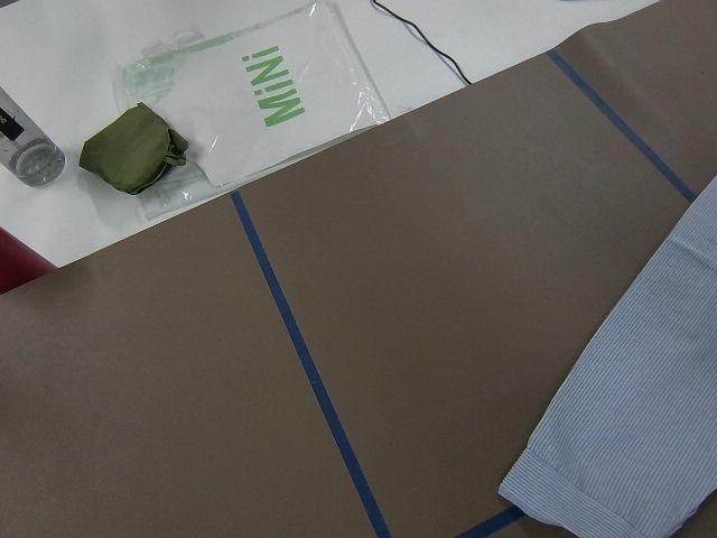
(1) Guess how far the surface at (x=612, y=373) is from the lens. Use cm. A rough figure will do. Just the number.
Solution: 44
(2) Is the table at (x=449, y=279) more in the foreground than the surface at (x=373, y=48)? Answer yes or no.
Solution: yes
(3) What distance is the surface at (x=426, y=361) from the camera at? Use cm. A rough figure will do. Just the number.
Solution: 47
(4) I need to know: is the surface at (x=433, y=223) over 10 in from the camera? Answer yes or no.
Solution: yes
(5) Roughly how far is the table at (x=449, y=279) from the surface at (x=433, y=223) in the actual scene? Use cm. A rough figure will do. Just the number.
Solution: 6
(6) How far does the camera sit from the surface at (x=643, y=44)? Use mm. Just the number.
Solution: 597
